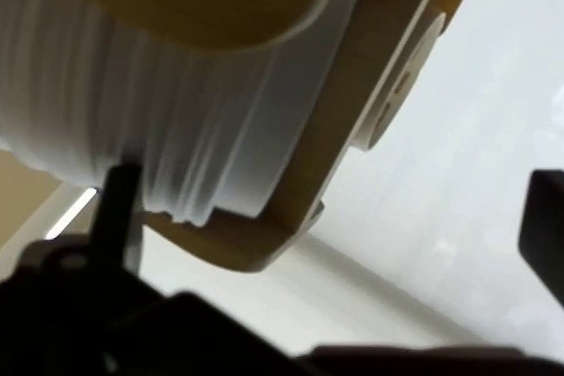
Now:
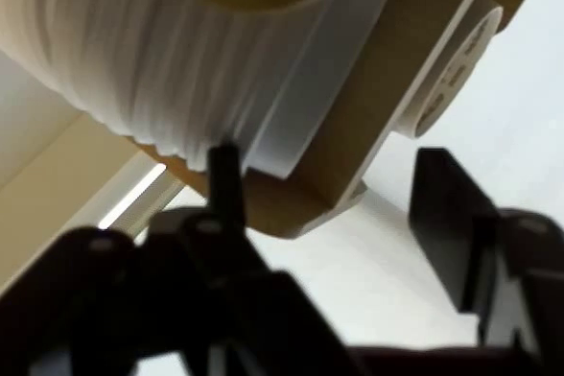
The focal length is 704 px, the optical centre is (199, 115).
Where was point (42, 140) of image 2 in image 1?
out of view
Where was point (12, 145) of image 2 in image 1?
out of view
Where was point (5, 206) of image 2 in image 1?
out of view
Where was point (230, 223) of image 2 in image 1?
on the gripper
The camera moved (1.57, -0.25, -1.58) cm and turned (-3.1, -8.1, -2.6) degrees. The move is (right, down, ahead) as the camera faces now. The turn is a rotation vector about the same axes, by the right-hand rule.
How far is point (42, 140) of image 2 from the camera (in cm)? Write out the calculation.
In image 1: out of view, so can't triangulate
Estimated depth: about 91.3 cm
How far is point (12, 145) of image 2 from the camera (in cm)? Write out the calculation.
In image 1: out of view, so can't triangulate
Estimated depth: about 86.9 cm
